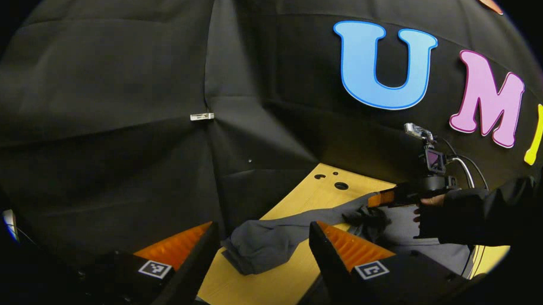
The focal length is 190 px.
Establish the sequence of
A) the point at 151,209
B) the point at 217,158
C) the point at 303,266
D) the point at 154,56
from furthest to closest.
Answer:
the point at 217,158
the point at 151,209
the point at 154,56
the point at 303,266

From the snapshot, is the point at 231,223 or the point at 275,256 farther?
the point at 231,223

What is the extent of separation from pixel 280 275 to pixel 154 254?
329mm

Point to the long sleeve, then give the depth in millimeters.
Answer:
[266,242], 393 millimeters

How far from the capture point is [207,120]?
0.652 m

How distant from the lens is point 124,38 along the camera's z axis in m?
0.344

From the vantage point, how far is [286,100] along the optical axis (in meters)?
0.691

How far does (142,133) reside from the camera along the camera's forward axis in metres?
0.487

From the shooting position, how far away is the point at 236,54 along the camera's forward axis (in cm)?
63.1

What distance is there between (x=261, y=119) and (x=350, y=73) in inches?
15.25

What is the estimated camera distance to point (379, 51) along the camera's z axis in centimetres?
42.5

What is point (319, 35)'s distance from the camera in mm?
494

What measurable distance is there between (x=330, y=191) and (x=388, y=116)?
34.3cm

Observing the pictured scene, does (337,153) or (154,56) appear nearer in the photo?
(154,56)

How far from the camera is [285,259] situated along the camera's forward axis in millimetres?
358

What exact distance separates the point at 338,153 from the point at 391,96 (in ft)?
1.077

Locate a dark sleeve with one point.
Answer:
[479, 213]

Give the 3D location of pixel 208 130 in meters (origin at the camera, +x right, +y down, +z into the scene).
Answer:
(-0.232, -0.091, 0.666)

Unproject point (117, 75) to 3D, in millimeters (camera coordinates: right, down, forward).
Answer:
(-453, -248, 378)
